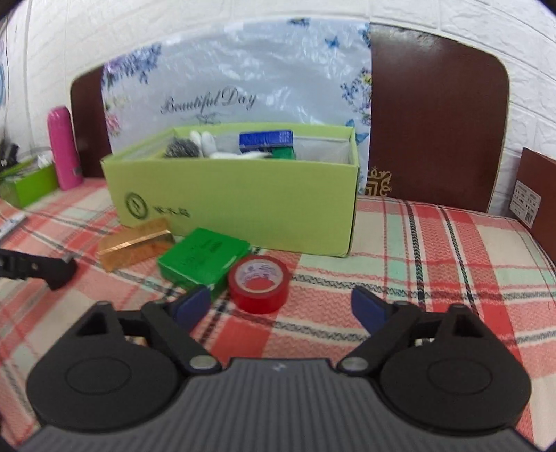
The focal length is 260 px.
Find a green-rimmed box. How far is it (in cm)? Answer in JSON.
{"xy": [298, 206], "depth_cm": 20.8}
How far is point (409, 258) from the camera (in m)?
0.222
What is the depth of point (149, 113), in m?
0.373
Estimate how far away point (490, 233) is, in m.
0.238
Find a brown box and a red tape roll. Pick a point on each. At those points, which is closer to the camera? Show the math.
Brown box: pixel (124, 248), depth ≈ 21.5 cm
Red tape roll: pixel (259, 280), depth ≈ 19.0 cm
Comparison: 19.0 < 21.5
Closer: red tape roll
